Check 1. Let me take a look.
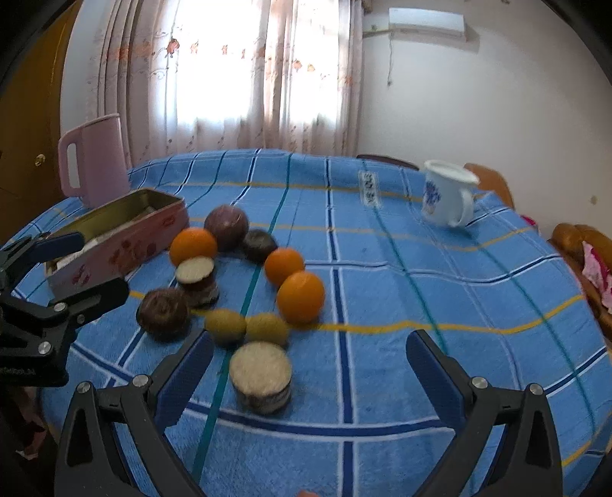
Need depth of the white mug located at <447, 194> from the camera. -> 309 mm
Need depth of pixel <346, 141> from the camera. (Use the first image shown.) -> 2163 mm
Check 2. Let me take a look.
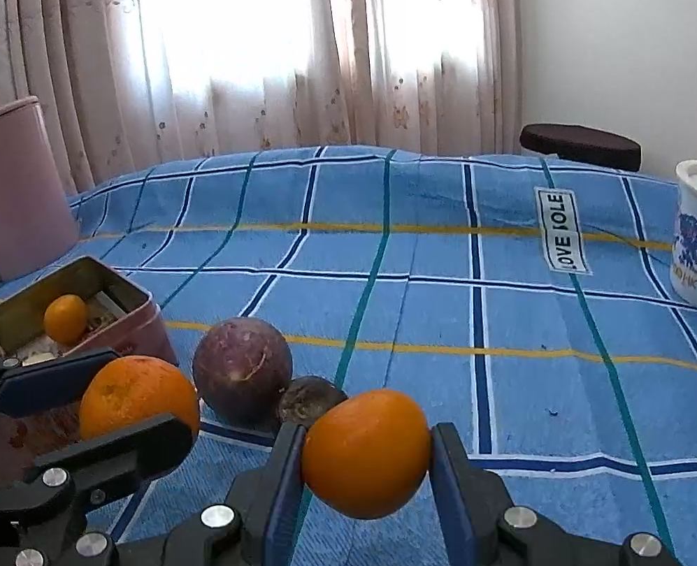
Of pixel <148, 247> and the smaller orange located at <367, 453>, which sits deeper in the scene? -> pixel <148, 247>
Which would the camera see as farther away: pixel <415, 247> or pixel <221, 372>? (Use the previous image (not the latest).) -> pixel <415, 247>
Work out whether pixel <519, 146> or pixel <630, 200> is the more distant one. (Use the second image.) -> pixel <519, 146>
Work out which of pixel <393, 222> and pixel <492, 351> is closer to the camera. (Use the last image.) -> pixel <492, 351>
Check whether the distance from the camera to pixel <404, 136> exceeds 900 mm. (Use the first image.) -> yes
